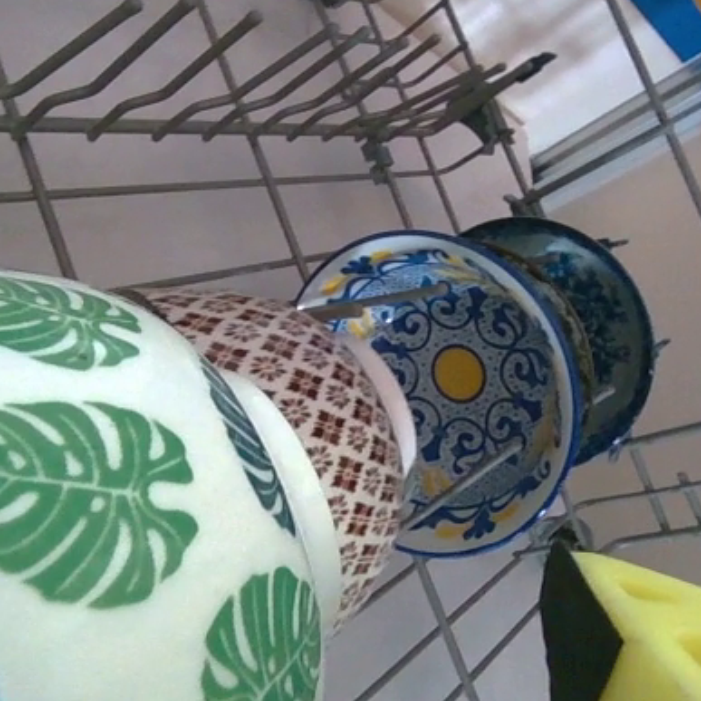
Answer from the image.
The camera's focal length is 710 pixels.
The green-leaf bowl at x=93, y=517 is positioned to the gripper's left.
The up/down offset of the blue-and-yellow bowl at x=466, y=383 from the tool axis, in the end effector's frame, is 0.078 m down.
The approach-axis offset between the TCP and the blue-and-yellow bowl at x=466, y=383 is 0.186 m.
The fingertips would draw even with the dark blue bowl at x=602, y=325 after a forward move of 0.204 m.
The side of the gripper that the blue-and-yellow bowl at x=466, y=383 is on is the right.
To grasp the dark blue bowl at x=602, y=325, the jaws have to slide right.
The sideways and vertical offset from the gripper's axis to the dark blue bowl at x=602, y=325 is 0.106 m right and 0.060 m down.
